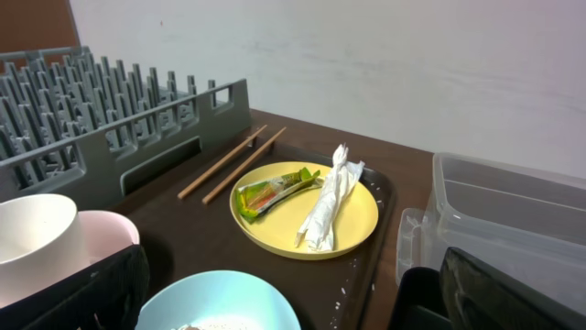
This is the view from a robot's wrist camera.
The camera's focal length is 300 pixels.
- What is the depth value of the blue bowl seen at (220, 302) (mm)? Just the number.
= 238
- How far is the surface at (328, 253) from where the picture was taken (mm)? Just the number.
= 302
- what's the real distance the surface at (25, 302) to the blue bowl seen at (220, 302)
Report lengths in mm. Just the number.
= 197
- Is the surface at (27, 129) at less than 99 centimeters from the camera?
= Yes.
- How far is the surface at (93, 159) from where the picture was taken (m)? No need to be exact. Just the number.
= 0.34
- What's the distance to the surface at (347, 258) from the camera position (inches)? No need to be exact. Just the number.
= 13
